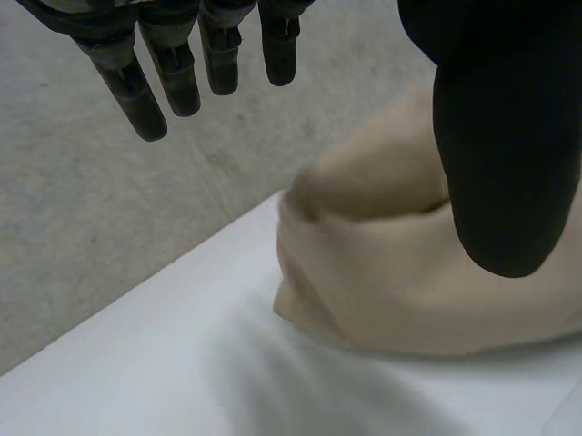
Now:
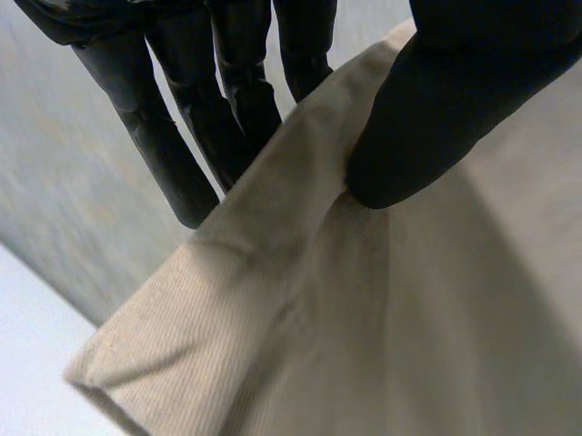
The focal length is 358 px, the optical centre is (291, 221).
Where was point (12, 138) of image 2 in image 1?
out of view
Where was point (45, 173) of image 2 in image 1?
out of view
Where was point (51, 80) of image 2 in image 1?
out of view
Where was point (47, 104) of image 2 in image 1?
out of view
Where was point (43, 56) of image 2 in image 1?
out of view
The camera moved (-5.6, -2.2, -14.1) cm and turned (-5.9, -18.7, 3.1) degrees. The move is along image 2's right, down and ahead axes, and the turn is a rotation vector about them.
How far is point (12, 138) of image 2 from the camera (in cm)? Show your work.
Same point in image 1: out of view, so can't triangulate
Depth by eye ≈ 65.2 cm
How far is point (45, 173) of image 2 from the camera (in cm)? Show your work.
Same point in image 1: out of view, so can't triangulate
Depth by eye ≈ 67.7 cm
